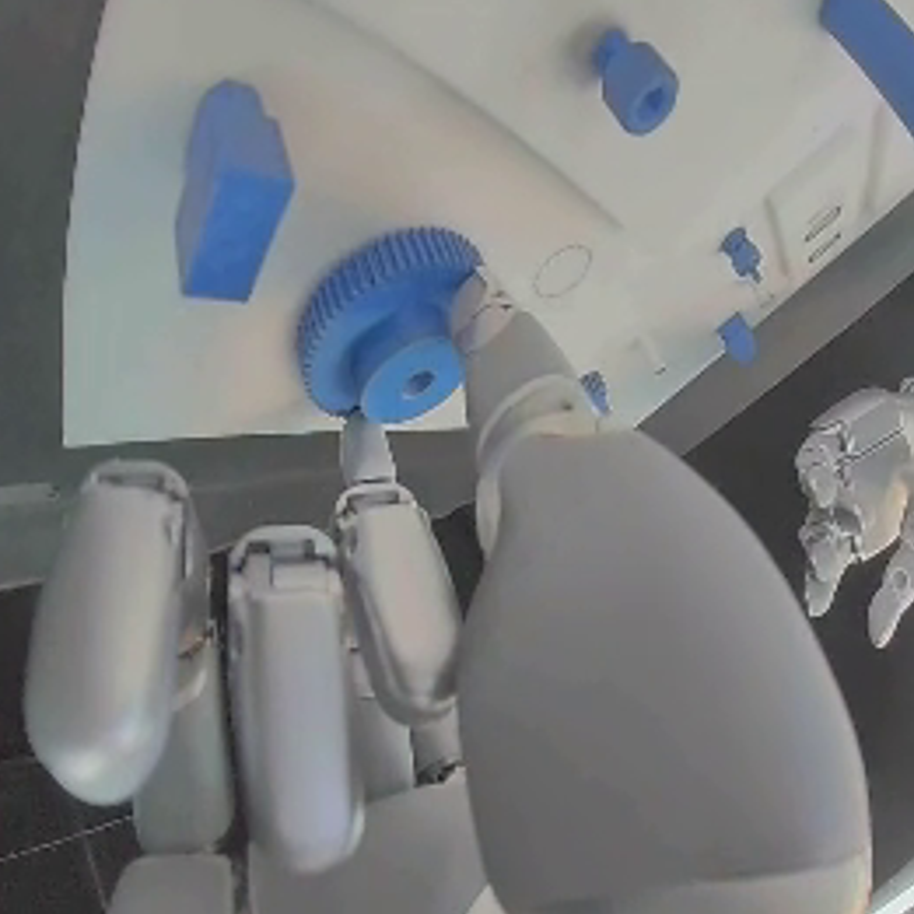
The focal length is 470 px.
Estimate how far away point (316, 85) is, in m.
0.070
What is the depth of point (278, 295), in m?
0.108
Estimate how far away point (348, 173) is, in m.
0.089
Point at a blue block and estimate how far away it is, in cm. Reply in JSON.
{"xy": [229, 187], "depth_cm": 5.4}
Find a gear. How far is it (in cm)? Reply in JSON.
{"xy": [383, 330], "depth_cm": 11.5}
